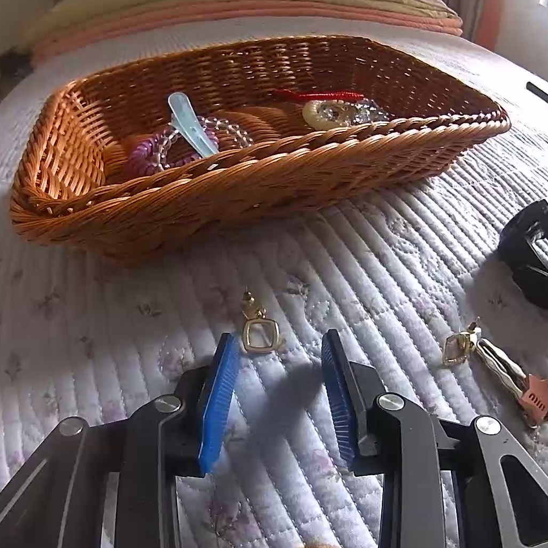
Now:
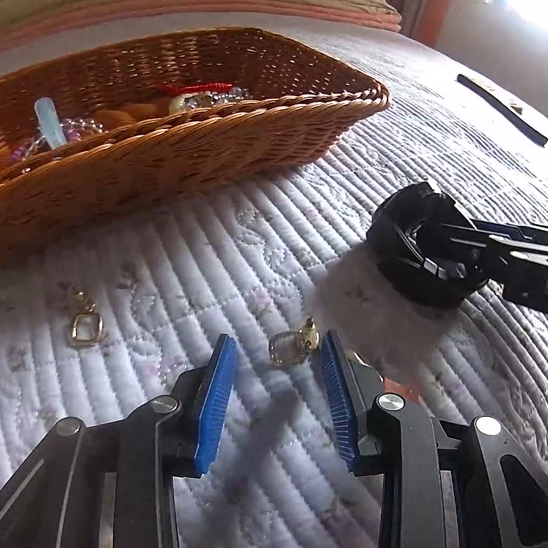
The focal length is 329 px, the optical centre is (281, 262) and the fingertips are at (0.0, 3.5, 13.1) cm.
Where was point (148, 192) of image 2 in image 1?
[302, 198]
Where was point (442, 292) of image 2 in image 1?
out of view
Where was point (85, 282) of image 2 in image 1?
[250, 287]
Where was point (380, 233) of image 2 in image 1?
[513, 246]
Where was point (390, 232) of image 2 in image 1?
[523, 245]
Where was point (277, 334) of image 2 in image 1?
[448, 337]
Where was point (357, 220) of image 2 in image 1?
[484, 232]
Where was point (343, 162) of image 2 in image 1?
[461, 175]
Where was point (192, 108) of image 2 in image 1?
[335, 119]
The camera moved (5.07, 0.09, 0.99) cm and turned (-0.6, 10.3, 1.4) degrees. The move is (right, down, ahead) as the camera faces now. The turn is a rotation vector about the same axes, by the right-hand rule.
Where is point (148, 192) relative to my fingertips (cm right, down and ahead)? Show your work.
Match in image 1: (302, 198)
Lens distortion: too large to triangulate
Depth: about 15.3 cm
Right of the camera: about -6.7 cm
Down from the camera: about -3.5 cm
Offset = (right, down, depth) - fingertips = (-6.7, -3.5, 15.3) - (0.0, 3.5, 13.1) = (-6.7, -7.0, 2.2) cm
Would the fingertips close on that exact spot? no
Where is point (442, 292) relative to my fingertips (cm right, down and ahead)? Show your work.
Match in image 1: out of view, so can't triangulate
Depth: about 14.4 cm
Right of the camera: about 7.7 cm
Down from the camera: about 1.5 cm
Offset = (right, down, depth) - fingertips = (7.7, 1.5, 14.4) - (0.0, 3.5, 13.1) = (7.7, -2.0, 1.3) cm
Would the fingertips close on that exact spot? no
